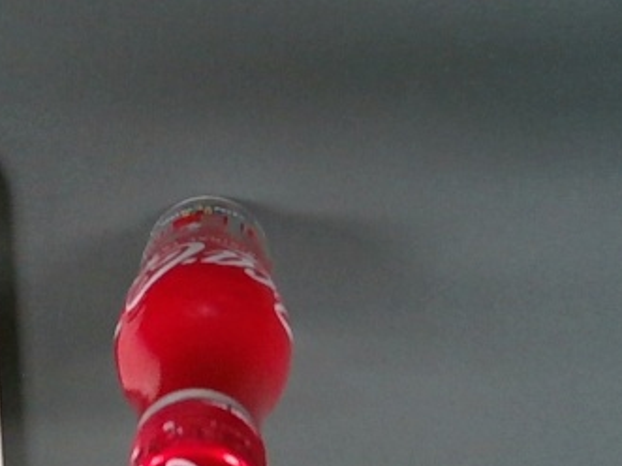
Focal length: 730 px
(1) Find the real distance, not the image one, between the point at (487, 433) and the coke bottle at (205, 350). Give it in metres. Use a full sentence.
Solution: The coke bottle at (205, 350) lies at a distance from the point at (487, 433) of about 0.215 m.
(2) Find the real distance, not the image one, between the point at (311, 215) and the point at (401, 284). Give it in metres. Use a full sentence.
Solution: The point at (401, 284) lies at a distance from the point at (311, 215) of about 0.050 m.
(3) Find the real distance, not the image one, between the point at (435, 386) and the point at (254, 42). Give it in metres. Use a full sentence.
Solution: The point at (254, 42) lies at a distance from the point at (435, 386) of about 0.170 m.
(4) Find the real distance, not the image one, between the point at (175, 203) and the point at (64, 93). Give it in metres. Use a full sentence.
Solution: The point at (64, 93) lies at a distance from the point at (175, 203) of about 0.064 m.
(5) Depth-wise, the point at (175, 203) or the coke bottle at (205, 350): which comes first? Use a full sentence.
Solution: The nearer to the camera, of the point at (175, 203) and the coke bottle at (205, 350), is the coke bottle at (205, 350).
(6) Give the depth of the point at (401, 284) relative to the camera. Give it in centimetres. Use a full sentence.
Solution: Along the camera's viewing axis, the point at (401, 284) is 32.1 cm out.
